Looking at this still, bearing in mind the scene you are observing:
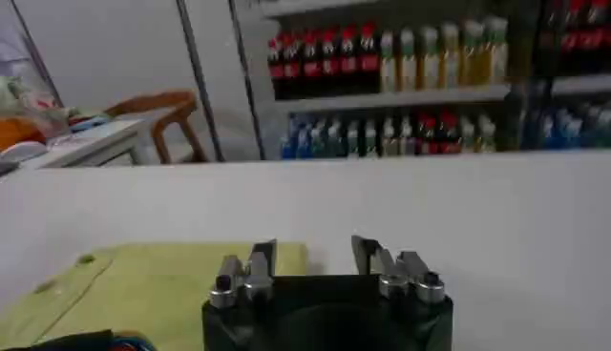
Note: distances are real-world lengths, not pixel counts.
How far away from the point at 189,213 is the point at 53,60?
2.489 metres

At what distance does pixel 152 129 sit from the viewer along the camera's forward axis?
1.342 metres

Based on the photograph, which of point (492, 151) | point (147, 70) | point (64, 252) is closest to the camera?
point (64, 252)

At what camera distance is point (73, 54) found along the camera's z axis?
82.40 inches

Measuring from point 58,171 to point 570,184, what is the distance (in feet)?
3.130

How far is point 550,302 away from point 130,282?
1.289ft

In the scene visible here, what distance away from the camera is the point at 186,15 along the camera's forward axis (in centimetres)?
177.3

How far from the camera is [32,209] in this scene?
1.792 feet

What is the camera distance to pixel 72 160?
2.791ft

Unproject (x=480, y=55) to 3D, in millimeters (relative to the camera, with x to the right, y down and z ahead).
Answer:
(579, -425, 1059)

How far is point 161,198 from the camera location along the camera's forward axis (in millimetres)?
515

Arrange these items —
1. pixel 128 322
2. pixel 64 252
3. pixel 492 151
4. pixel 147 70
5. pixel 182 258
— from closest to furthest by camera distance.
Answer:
1. pixel 128 322
2. pixel 182 258
3. pixel 64 252
4. pixel 492 151
5. pixel 147 70

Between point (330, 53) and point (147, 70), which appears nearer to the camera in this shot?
point (330, 53)

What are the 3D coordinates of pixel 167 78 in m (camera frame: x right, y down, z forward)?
(-0.904, -0.655, 2.003)

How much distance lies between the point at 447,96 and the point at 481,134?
20.4cm

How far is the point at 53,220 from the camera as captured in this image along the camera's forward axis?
49.9 cm

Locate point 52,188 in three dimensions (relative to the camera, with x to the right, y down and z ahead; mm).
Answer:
(-511, 14, 620)

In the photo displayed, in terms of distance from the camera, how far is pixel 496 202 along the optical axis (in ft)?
1.252

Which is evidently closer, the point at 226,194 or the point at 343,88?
the point at 226,194

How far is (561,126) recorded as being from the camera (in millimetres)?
1105

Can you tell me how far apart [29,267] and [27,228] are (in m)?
0.135

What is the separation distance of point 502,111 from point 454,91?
222 millimetres

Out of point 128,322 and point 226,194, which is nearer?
point 128,322
